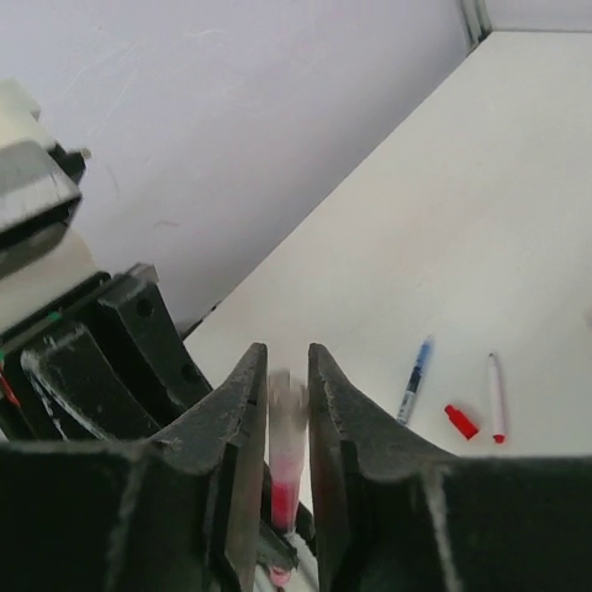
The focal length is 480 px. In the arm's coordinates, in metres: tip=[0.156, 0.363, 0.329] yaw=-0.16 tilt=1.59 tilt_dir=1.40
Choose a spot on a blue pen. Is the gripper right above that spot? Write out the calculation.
Blue pen: at (411, 391)
Where the gripper would land: (499, 551)
Error right in the image ~ -0.045 m
Error up in the image ~ 0.148 m
Image right, in the arm's axes = (cos(yaw), sin(yaw)) = (cos(-0.16), sin(-0.16)) = (0.987, -0.159)
Image up, in the arm's axes = (-sin(yaw), cos(yaw)) = (0.159, 0.987)
Move = error right * image right + error up * image up = -0.045 * (0.987, -0.159) + 0.148 * (0.159, 0.987) = (-0.021, 0.153) m
Goal = tip + move = (0.156, 0.363) + (-0.021, 0.153) = (0.135, 0.516) m
Length of the move = sqrt((-0.021)**2 + 0.153**2) = 0.154 m
Lined up (within 0.02 m)? 0.154 >= 0.02, so no
